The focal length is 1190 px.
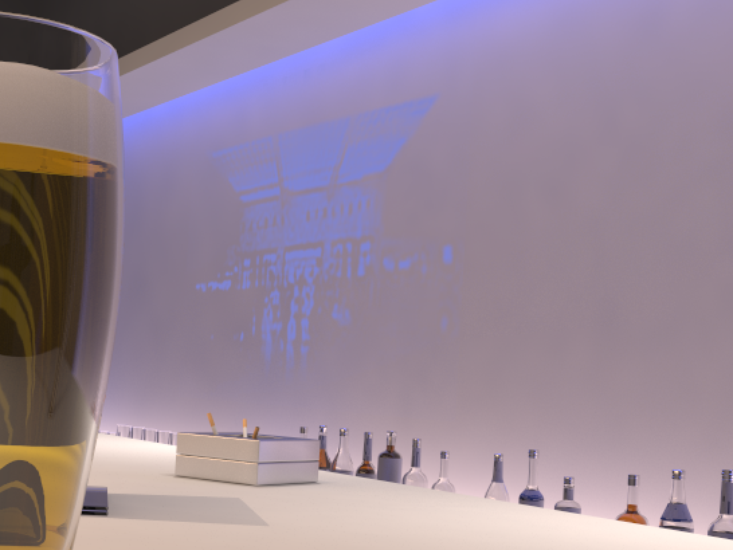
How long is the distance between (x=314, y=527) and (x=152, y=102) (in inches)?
183

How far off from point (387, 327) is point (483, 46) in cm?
99

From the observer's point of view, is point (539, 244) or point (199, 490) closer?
point (199, 490)

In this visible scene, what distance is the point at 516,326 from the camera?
358 cm

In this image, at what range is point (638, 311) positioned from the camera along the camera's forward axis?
10.5 feet

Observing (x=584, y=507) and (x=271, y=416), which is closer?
(x=584, y=507)

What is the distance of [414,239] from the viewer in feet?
13.2

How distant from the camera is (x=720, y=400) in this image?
117 inches

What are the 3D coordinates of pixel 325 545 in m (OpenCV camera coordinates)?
(-0.03, 0.20, 0.85)

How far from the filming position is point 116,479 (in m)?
1.27

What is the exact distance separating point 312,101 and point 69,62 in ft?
13.9

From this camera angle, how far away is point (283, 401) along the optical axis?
4.60 meters

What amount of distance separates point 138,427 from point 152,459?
3579mm

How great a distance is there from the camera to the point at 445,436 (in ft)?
12.5

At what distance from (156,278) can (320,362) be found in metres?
1.51

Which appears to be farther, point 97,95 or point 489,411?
point 489,411

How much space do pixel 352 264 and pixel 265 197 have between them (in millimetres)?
723

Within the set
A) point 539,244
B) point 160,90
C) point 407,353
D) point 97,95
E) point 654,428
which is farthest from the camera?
point 160,90

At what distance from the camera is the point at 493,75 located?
12.4 feet

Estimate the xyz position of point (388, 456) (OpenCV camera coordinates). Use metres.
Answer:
(0.07, 0.55, 3.56)

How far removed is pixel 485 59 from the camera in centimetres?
383

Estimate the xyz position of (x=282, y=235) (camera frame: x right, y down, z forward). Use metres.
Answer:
(-0.33, -0.16, 4.74)

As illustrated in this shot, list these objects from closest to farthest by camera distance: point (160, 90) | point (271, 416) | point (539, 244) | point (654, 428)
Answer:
point (654, 428) → point (539, 244) → point (271, 416) → point (160, 90)
